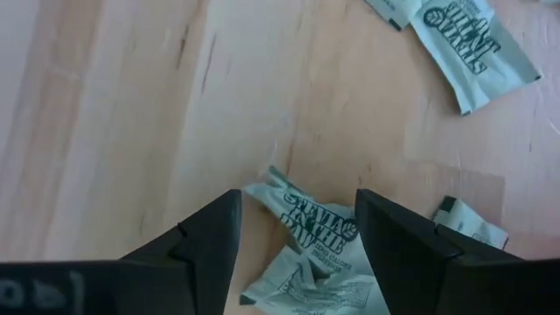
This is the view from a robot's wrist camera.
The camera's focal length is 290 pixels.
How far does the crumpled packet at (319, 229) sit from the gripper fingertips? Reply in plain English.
Measured at the fingertips, my distance to the crumpled packet at (319, 229) is 0.011 m.
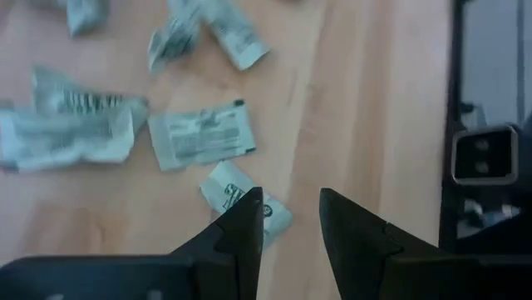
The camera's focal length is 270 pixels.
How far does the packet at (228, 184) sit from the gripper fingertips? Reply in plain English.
Measured at the fingertips, my distance to the packet at (228, 184) is 0.067 m.
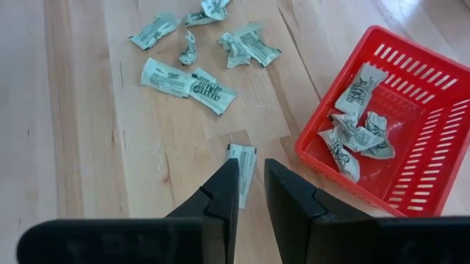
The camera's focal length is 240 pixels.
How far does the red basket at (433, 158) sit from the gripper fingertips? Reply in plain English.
Measured at the fingertips, my distance to the red basket at (433, 158) is 0.189 m.
